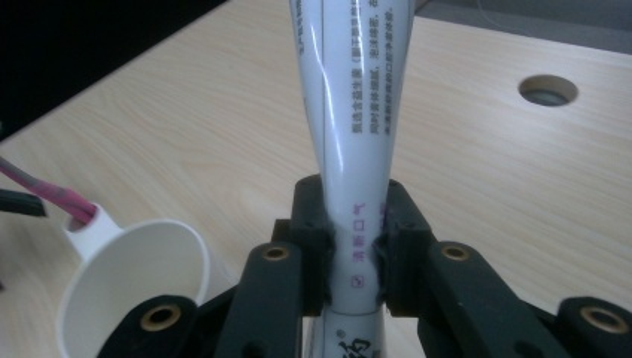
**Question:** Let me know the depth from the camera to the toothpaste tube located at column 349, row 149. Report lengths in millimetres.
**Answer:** The toothpaste tube located at column 349, row 149 sits about 76 millimetres away.

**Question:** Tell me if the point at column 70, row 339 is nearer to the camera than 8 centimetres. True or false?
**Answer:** false

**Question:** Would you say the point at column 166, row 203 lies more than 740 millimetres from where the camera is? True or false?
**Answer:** false

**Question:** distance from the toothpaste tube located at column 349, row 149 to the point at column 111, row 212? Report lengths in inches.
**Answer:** Somewhere around 13.6 inches.

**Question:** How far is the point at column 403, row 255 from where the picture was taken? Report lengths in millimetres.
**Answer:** That's 74 millimetres.

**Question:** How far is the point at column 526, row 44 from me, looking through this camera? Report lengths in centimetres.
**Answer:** The depth is 36.4 centimetres.

